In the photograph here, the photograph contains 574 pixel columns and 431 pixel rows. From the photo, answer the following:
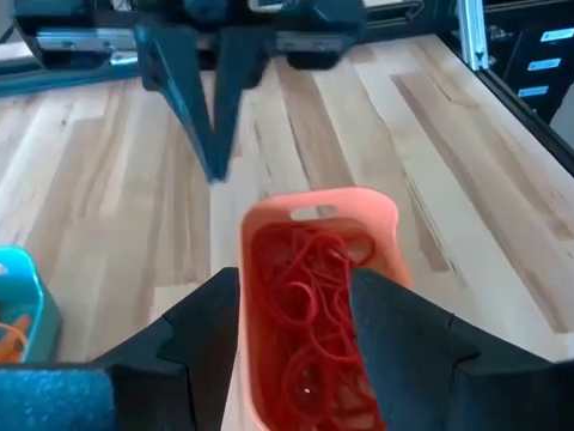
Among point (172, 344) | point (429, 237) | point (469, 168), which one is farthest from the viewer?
point (469, 168)

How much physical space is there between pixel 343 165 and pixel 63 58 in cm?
24.4

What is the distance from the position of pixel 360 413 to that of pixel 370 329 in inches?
6.00

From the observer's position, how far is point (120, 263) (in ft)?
1.008

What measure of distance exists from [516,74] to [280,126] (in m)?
0.401

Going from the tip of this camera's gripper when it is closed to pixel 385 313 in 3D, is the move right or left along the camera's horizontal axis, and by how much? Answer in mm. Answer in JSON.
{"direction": "right", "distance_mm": 17}

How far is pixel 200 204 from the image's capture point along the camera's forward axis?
0.348m

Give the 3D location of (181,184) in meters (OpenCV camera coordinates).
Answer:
(-0.102, -0.029, 0.367)

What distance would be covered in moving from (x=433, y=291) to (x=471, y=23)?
358 mm

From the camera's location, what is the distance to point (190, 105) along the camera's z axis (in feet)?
0.637

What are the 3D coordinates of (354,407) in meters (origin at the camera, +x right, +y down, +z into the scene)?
(0.038, 0.108, 0.218)

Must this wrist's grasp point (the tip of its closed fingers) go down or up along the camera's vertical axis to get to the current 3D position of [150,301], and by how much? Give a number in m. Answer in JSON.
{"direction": "down", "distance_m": 0.044}

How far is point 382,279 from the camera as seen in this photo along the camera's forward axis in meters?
0.097

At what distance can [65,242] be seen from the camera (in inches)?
12.81

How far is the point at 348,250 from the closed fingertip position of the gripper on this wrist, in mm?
185

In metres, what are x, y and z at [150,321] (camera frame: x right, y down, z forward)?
(-0.099, 0.076, 0.272)

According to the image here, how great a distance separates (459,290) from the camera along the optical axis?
0.276 metres

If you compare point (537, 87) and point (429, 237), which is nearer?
point (429, 237)

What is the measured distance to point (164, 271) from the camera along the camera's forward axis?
0.300 meters

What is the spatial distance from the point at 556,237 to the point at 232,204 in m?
0.257

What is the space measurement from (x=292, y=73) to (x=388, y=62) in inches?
4.75

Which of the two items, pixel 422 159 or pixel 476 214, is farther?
pixel 422 159

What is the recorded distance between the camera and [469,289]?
27.7cm

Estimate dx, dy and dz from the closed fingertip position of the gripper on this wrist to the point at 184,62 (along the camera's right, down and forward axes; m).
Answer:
(-0.055, -0.096, 0.080)

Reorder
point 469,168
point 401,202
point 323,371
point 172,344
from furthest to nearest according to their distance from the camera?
point 469,168 → point 401,202 → point 323,371 → point 172,344

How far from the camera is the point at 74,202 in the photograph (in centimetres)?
35.9
